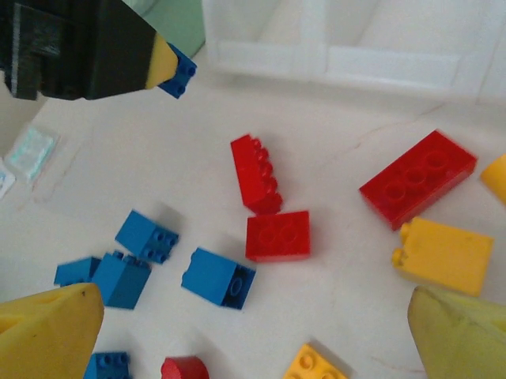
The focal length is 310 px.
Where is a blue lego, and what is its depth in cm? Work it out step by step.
Position in the image: (213, 276)
Opposite edges: (189, 267), (247, 292)
Apparent span = sqrt((247 - 189)**2 + (292 - 267)**2) = 63 px
Actual span ~ 4.7 cm
Distance from the camera = focal length * actual span / apparent span = 310 * 4.7 / 63 = 23.1 cm
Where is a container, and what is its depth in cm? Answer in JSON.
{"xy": [417, 55], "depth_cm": 20.5}
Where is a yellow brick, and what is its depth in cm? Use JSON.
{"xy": [443, 256], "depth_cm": 16.3}
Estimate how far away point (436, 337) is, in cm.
8.1
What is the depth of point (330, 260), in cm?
21.9
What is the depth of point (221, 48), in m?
0.31
